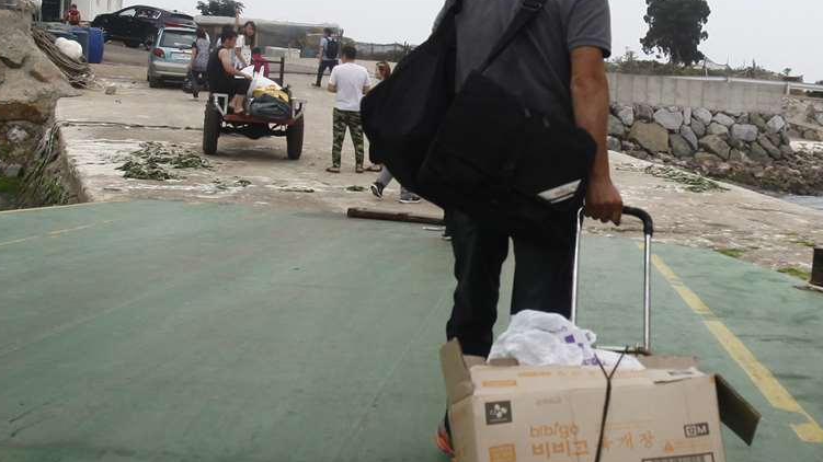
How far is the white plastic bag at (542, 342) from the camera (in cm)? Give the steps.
Edge pixels: (493, 342), (596, 352)
Physical span ≈ 27.9 cm
Span in the image = √((596 − 493)² + (352 − 342)²) = 103 px
Focal length ≈ 1330 px
Distance from the camera = focal length × physical span ÷ span in the image = 1330 × 27.9 ÷ 103 = 360.3 cm
